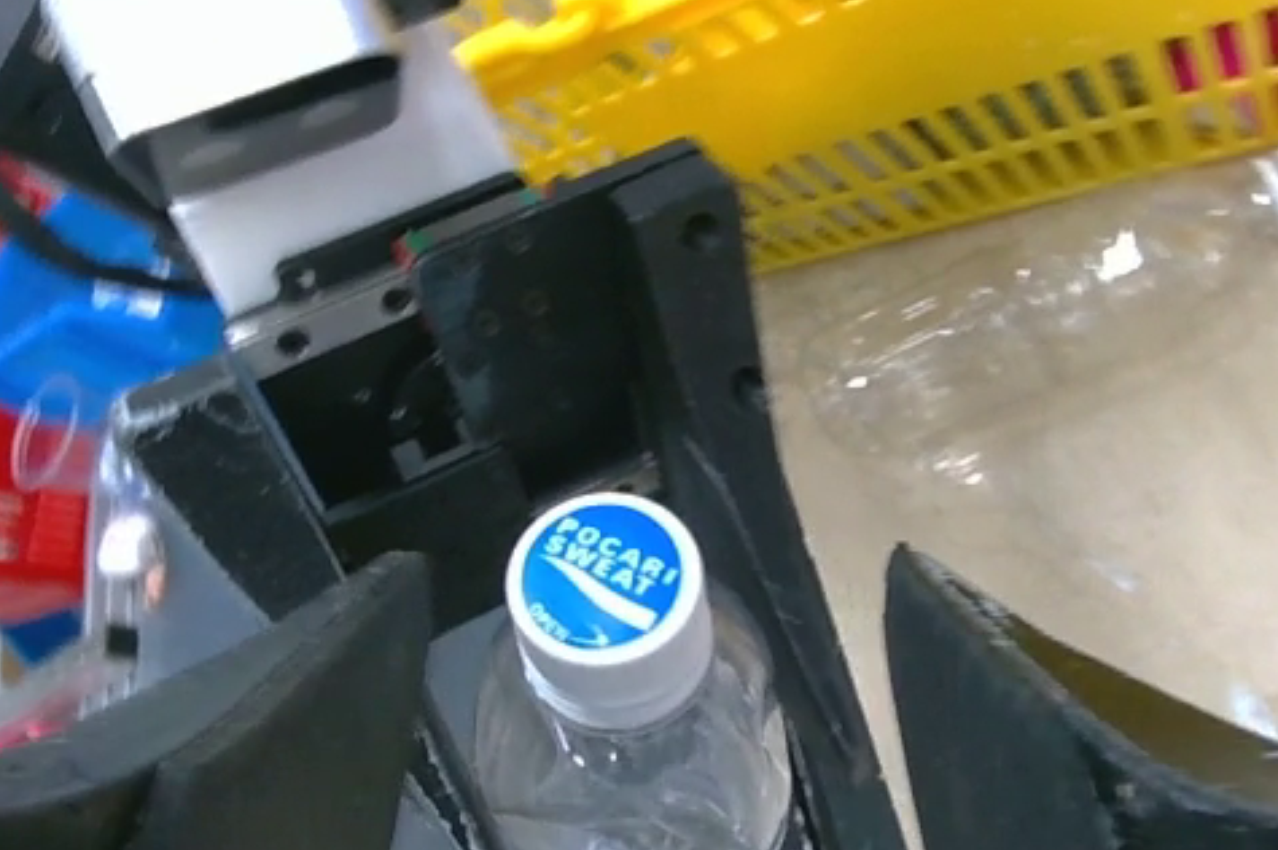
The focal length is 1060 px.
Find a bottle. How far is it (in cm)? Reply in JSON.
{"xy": [633, 770], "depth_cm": 17.8}
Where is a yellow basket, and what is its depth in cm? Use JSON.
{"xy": [1069, 4], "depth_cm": 33.0}
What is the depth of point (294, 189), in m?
0.18
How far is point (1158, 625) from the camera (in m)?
0.40
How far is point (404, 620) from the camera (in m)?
0.13
